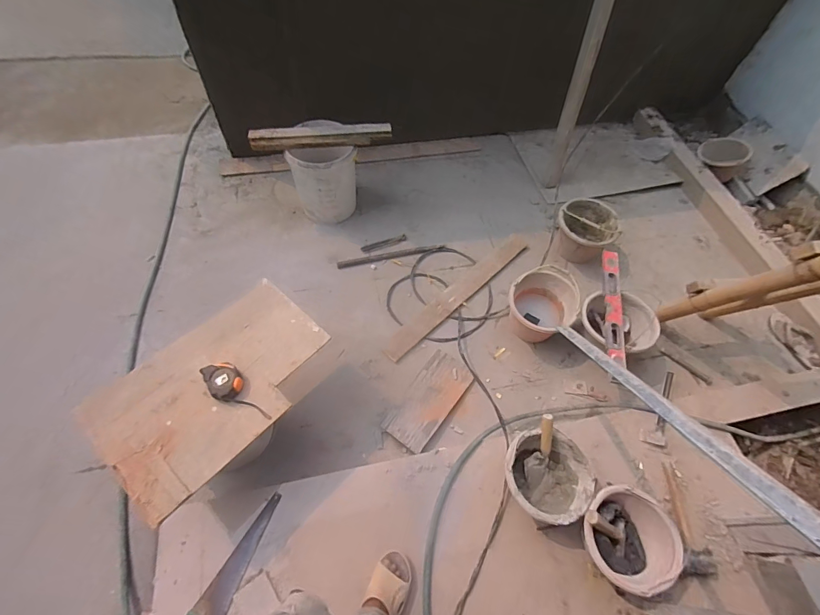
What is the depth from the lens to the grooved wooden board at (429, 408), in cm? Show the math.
Opposite edges: (458, 360), (398, 442)
Physical size across the line of sight ~ 37.8 cm
Size in the image = sqrt((458 - 398)**2 + (442 - 360)**2) = 102 px
Focal length ~ 390 px
Distance from the camera = focal length * physical size / size in the image = 390 * 37.8 / 102 = 144.5 cm
